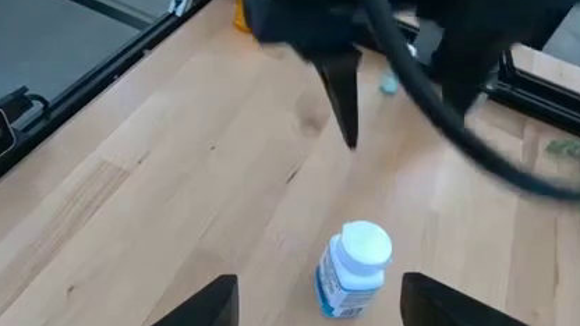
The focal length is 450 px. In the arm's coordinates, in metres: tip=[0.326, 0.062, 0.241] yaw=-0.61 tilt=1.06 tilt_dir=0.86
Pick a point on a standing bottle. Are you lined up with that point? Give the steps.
Standing bottle: pixel (349, 268)
Spot straight below the gripper: below the picture
Offset right in the picture ≈ 0.072 m
Offset up in the picture ≈ 0.132 m
Picture right, in the arm's axes = (cos(yaw), sin(yaw)) = (cos(-0.61), sin(-0.61)) = (0.820, -0.573)
Picture up, in the arm's axes = (-sin(yaw), cos(yaw)) = (0.573, 0.820)
Move = offset right · picture right + offset up · picture up = 0.072 · (0.820, -0.573) + 0.132 · (0.573, 0.820) = (0.135, 0.067) m
Target = tip + move = (0.326, 0.062) + (0.135, 0.067) = (0.461, 0.129) m
Distance to move = √(0.135² + 0.067²) = 0.151 m
Lined up (within 0.02 m)? 0.151 ≥ 0.02, so no
